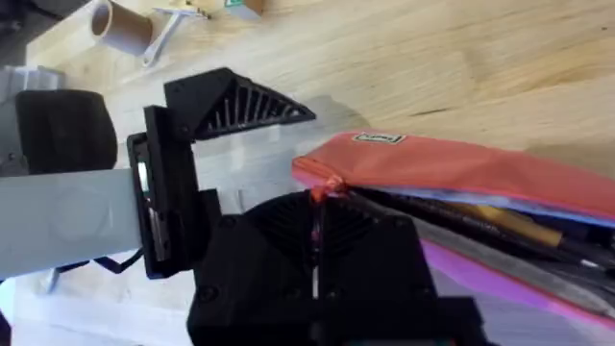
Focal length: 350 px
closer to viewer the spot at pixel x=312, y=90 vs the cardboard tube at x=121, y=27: the spot at pixel x=312, y=90
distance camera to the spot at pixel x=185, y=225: 26 cm
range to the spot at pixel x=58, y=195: 21 cm
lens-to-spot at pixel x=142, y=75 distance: 51 cm
